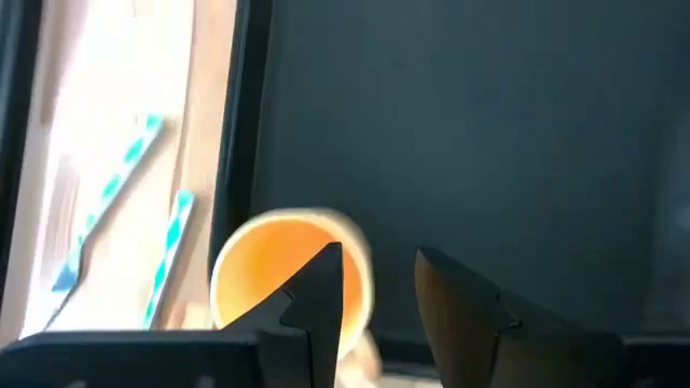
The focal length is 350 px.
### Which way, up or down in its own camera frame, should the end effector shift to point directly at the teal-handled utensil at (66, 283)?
down

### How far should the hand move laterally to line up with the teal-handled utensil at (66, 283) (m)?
left by 0.25 m

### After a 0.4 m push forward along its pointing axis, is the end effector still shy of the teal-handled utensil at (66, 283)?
nope

